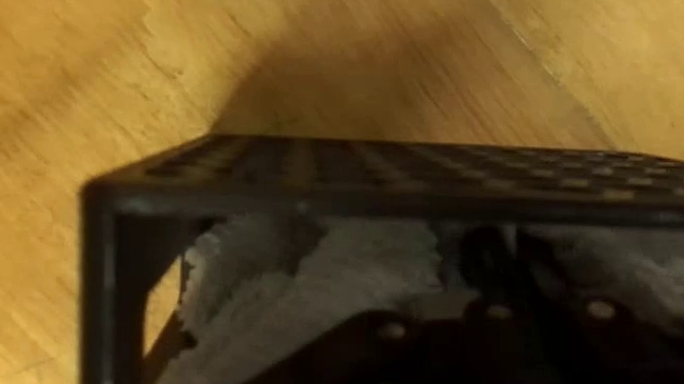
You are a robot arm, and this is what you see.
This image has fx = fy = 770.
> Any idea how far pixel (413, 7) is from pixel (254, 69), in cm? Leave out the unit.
5
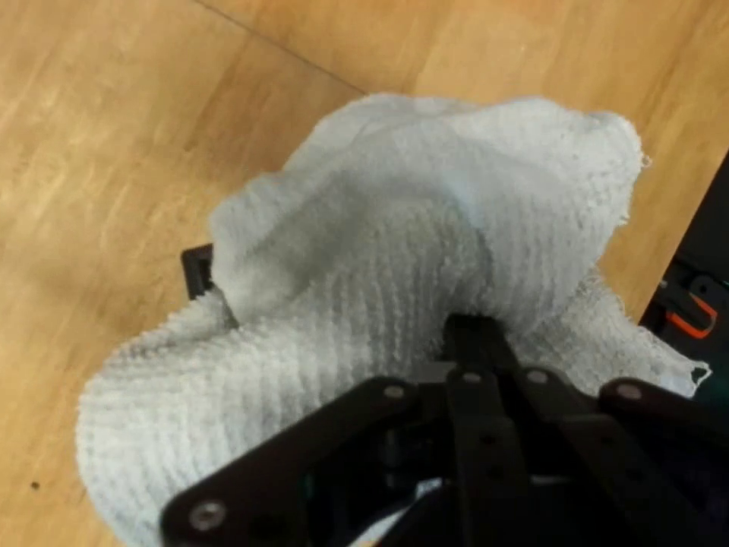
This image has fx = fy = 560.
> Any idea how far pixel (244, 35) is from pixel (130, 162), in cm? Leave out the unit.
9
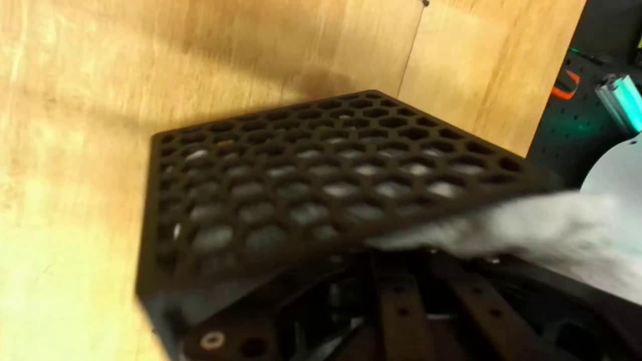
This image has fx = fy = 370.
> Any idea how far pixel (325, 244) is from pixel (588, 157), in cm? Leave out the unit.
51
